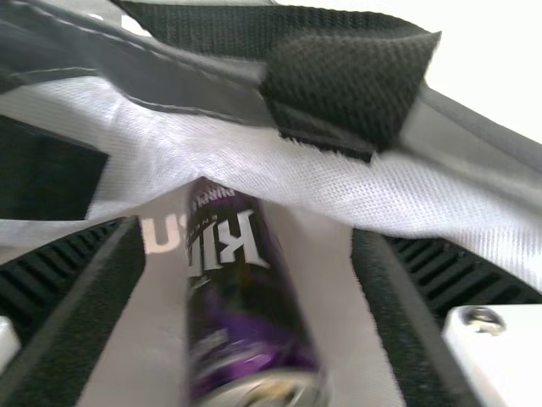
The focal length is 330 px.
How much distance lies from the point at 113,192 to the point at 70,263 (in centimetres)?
3.8

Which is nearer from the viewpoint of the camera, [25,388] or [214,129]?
[25,388]

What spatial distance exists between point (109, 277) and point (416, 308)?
0.259 feet

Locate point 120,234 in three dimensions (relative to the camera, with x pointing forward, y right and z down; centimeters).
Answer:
(10.2, -4.7, 1.0)

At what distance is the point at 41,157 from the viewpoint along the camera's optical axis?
0.295 feet

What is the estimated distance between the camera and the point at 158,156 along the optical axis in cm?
12.2

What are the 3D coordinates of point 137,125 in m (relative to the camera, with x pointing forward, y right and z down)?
(0.115, -0.047, -0.027)

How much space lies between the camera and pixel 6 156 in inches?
3.29

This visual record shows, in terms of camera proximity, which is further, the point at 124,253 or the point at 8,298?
the point at 124,253

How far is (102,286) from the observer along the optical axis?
87mm

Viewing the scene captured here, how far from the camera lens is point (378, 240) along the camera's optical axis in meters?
0.097

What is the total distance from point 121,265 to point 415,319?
0.268 ft

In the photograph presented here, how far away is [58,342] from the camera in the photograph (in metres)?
0.067

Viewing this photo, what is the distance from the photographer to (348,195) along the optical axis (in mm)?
103

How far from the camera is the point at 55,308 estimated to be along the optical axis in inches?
2.84

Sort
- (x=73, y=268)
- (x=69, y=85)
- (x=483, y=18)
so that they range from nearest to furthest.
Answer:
(x=73, y=268)
(x=69, y=85)
(x=483, y=18)

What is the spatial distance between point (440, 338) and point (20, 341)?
8.1cm

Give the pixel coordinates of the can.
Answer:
(236, 288)
